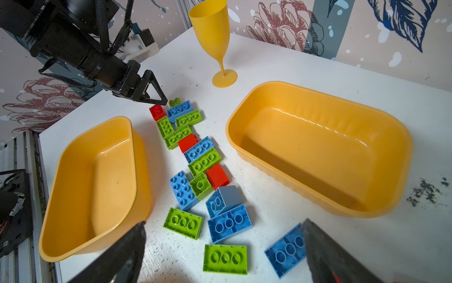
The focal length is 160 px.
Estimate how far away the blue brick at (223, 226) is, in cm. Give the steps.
Physical span ≈ 6.4 cm
Edge pixels: (210, 232), (248, 215)
Span in pixels = sqrt((248 - 210)^2 + (232 - 215)^2) = 42 px
Distance from the camera = focal length * physical span / span in pixels = 160 * 6.4 / 42 = 24.4 cm
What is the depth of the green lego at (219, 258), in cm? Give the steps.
Physical span ≈ 6.3 cm
Edge pixels: (204, 258), (247, 260)
Span in pixels = sqrt((247 - 204)^2 + (260 - 258)^2) = 43 px
Distance from the camera = focal length * physical span / span in pixels = 160 * 6.3 / 43 = 23.4 cm
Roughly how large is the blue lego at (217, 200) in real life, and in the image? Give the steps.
Physical span ≈ 6.1 cm
Edge pixels: (206, 206), (238, 191)
Span in pixels = sqrt((238 - 206)^2 + (206 - 191)^2) = 35 px
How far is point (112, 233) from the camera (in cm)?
23.9
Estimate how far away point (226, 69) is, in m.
0.481
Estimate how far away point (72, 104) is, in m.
0.602
